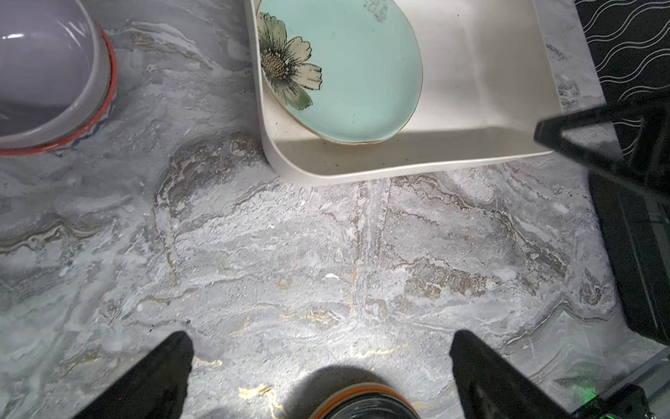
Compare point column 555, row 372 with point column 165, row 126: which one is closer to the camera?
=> point column 165, row 126
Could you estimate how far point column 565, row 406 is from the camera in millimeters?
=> 387 millimeters
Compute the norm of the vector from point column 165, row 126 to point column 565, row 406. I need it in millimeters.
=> 575 millimeters
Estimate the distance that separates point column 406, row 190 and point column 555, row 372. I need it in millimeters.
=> 304 millimeters
